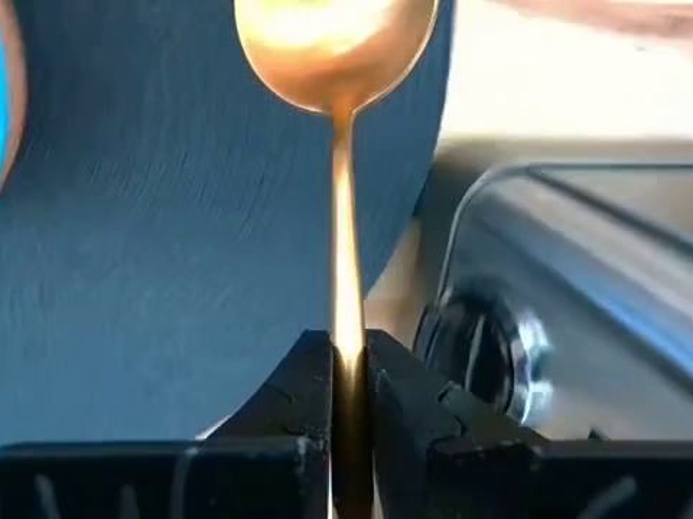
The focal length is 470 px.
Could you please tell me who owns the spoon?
Can't tell from the photo.
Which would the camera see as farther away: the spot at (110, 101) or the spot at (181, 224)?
the spot at (181, 224)
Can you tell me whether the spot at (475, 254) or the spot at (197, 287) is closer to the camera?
the spot at (475, 254)
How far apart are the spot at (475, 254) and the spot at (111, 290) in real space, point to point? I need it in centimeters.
14.3 cm
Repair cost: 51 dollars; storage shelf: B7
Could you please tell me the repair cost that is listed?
The listed repair cost is 51 dollars.
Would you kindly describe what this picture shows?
A black gripper holds a gold-coloured spoon above a dark blue-grey surface, with a shiny silver appliance that has a black knob on the right.
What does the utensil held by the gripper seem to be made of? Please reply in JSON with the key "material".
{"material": "metal"}
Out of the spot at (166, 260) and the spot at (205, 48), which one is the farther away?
the spot at (166, 260)
